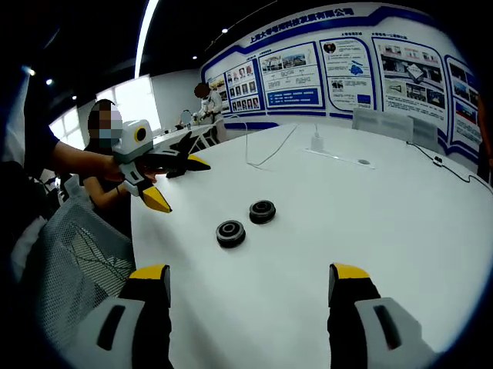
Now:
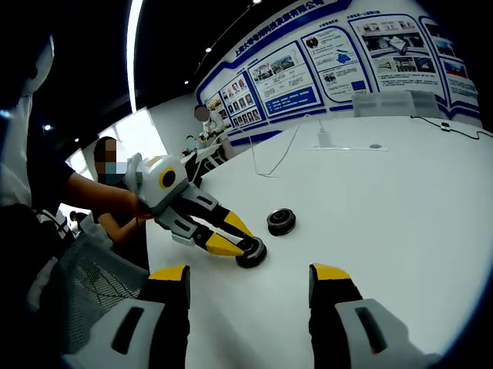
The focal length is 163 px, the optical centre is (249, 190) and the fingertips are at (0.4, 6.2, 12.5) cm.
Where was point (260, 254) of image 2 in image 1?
[239, 237]
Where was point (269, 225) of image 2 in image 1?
[250, 213]
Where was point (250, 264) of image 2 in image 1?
[229, 244]
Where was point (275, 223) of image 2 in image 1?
[257, 212]
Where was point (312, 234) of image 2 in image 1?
[289, 228]
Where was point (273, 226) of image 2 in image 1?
[255, 214]
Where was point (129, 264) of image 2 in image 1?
[111, 229]
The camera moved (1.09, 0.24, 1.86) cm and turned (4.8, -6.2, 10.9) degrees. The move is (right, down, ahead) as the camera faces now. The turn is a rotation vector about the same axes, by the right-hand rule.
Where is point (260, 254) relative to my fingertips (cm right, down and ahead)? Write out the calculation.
Same point in image 1: (239, 237)
Lens distortion: small
With the camera's turn undone = (239, 237) rotated by (-4.8, 6.2, -10.9) degrees = (267, 252)
Parallax in x = 267 - 260 = 7 px, too small to triangulate
Depth ≈ 19.3 cm
Right of the camera ≈ 1.4 cm
Down from the camera ≈ 8.1 cm
From the fingertips = (right, down, depth) - fingertips = (1.4, 8.1, 19.3) - (0.4, 6.2, 12.5) = (1.0, 1.9, 6.8) cm
Would the fingertips close on that exact spot? no
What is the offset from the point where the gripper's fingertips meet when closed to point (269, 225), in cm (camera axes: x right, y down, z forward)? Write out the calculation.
Same point in image 1: (250, 213)
Lens distortion: small
With the camera's turn undone = (250, 213) rotated by (-4.8, 6.2, -10.9) degrees = (274, 225)
Parallax in x = 274 - 269 = 5 px, too small to triangulate
Depth ≈ 24.2 cm
Right of the camera ≈ 3.0 cm
Down from the camera ≈ 5.4 cm
From the fingertips = (right, down, depth) - fingertips = (3.0, 5.4, 24.2) - (0.4, 6.2, 12.5) = (2.6, -0.8, 11.7) cm
Would the fingertips close on that exact spot? no
